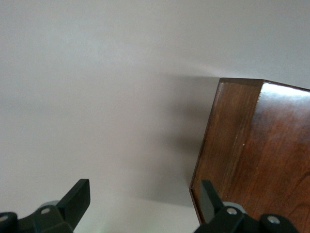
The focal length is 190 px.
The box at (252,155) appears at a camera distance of 13.0 in.
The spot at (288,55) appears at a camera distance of 19.7 in.
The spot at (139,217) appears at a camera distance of 23.9 in.
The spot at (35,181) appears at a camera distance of 22.6 in.
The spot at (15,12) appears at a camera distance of 18.5 in.
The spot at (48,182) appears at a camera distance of 22.7 in.
